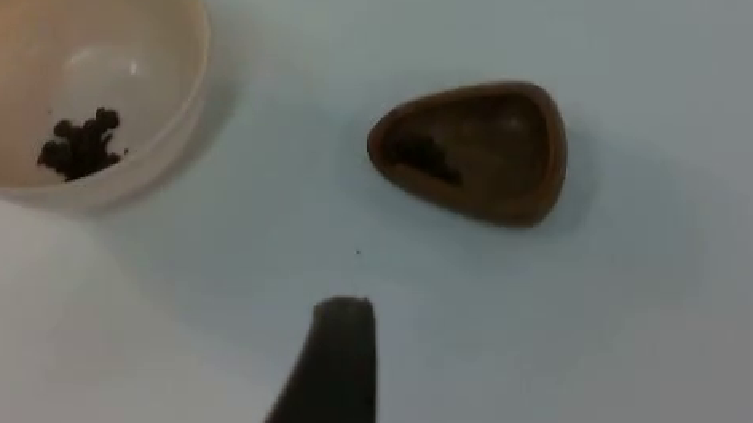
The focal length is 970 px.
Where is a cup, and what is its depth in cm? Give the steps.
Pixel: (473, 152)
Opposite edges: (369, 154), (565, 154)
Size in the image = 565 - 369 = 196 px
Actual size ~ 9.3 cm
Depth = focal length * actual size / size in the image = 970 * 9.3 / 196 = 46.0 cm
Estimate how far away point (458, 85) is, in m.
0.51
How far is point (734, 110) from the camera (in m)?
0.49
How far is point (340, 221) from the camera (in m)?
0.47
